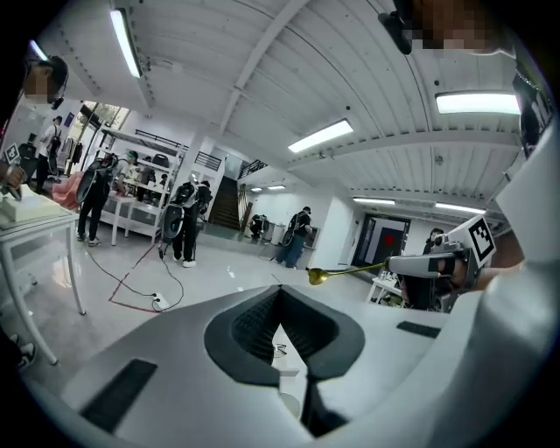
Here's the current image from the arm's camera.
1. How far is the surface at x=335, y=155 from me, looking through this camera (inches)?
91.0 in.
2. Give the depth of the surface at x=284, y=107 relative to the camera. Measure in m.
1.732 m.
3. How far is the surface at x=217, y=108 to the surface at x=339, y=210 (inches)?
164.9 in.
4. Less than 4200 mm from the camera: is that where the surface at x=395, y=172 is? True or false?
True.
